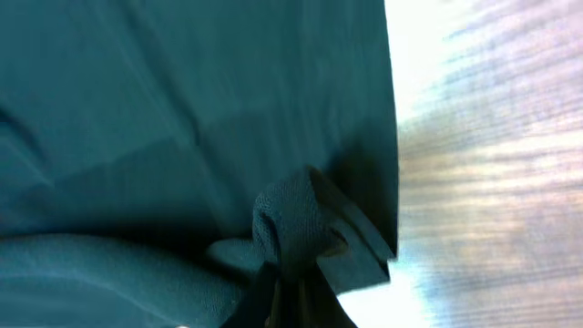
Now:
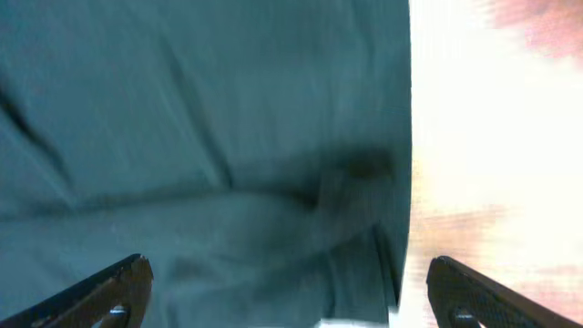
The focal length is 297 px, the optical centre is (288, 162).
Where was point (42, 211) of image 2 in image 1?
[29, 205]
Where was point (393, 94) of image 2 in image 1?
[367, 23]
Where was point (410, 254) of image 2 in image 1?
[407, 203]
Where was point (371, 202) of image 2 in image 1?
[357, 149]
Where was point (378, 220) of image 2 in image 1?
[368, 168]
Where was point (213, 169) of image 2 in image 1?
[189, 136]
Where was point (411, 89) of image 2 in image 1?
[387, 14]
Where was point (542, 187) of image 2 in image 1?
[552, 103]
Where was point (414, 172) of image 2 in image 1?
[402, 108]
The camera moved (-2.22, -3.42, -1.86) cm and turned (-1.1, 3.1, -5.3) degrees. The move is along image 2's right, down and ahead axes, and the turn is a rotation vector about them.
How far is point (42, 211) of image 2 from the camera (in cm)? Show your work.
Same point in image 1: (29, 205)
Lens distortion: small
Corrected for the turn = (29, 205) rotated by (1.1, -3.1, 5.3) degrees = (-3, 175)
Parallax in x = -3 - 42 = -45 px
Pixels from centre = -3 - 288 = -291 px
Depth = (focal length * move right - pixels from centre * move ahead) / parallax = (297 * (-2.22) - (-291) * (-1.86)) / (-45) = (-659.34 - 541.26) / (-45) = -1200.6 / (-45) = 26.7 cm
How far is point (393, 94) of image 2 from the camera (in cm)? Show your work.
Same point in image 1: (367, 23)
Lens distortion: small
Corrected for the turn = (367, 23) rotated by (1.1, -3.1, 5.3) degrees = (363, 25)
Parallax in y = 25 - 94 = -69 px
Pixels from centre = 25 - 162 = -137 px
Depth = (focal length * move down - pixels from centre * move ahead) / parallax = (297 * (-3.42) - (-137) * (-1.86)) / (-69) = (-1015.74 - 254.82) / (-69) = -1270.56 / (-69) = 18.4 cm
